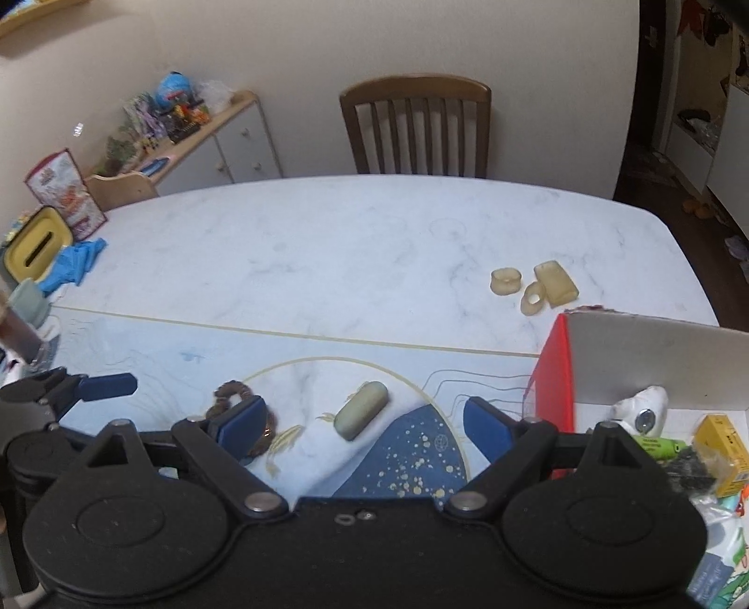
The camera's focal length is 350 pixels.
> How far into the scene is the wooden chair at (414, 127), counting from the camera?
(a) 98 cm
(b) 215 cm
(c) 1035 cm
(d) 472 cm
a
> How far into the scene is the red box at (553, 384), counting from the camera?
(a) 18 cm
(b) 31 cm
a
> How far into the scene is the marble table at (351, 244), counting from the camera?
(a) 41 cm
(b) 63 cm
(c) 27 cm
a
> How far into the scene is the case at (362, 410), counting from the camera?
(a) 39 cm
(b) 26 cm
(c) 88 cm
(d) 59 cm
b
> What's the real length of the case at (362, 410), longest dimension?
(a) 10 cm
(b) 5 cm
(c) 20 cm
b
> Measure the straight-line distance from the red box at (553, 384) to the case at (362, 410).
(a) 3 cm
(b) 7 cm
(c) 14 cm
c
